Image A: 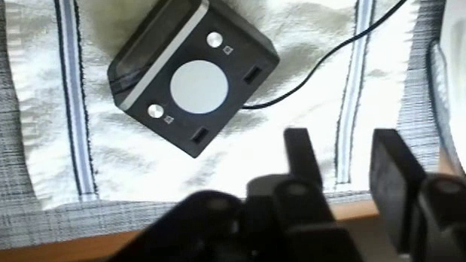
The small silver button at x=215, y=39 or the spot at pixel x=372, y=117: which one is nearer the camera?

the small silver button at x=215, y=39

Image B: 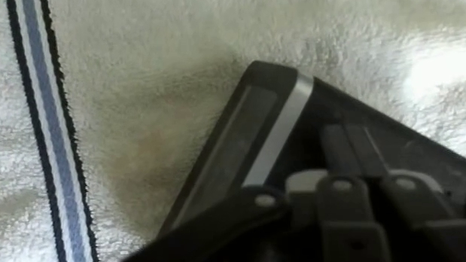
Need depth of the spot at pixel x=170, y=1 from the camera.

24 centimeters

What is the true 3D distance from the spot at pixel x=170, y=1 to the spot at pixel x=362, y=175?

13 centimeters

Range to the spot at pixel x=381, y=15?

24 centimeters

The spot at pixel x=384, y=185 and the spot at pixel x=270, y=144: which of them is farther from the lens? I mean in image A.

the spot at pixel x=270, y=144

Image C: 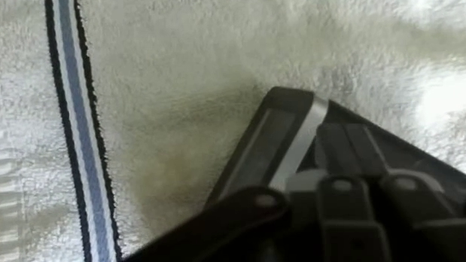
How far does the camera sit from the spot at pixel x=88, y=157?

26 centimeters

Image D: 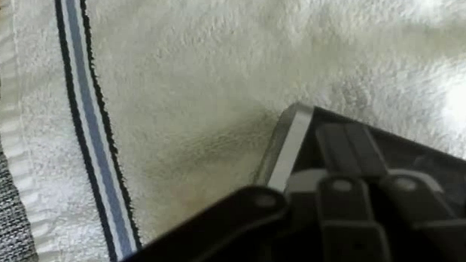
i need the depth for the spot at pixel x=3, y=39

29 centimeters

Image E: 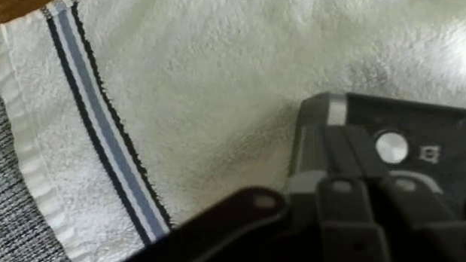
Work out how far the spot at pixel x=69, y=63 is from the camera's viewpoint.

27 centimeters

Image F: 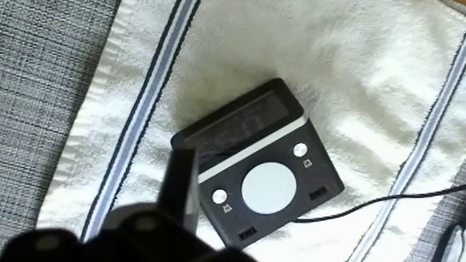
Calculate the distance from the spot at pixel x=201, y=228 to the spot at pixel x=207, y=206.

3 centimeters

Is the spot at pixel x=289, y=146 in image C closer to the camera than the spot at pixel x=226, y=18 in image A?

yes

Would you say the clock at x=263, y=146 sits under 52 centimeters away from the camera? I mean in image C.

yes

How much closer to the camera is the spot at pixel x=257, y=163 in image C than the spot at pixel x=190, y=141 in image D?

4 centimeters

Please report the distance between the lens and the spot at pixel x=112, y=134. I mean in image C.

26 centimeters

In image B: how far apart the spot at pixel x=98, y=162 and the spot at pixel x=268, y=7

10 centimeters

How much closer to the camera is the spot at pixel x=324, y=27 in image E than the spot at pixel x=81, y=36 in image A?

18 centimeters

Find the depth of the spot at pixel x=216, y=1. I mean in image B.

24 centimeters

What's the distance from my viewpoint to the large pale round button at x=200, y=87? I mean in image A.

39 centimeters

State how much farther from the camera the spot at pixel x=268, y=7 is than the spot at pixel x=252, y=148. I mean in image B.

5 centimeters

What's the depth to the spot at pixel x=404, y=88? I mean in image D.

23 centimeters

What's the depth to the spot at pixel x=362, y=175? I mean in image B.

14 centimeters

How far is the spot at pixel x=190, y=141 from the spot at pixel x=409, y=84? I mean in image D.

10 centimeters

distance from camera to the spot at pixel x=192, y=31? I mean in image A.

36 centimeters

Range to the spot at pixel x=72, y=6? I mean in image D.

28 centimeters

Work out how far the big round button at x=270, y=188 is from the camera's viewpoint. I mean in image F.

40 centimeters

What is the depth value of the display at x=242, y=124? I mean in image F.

41 centimeters

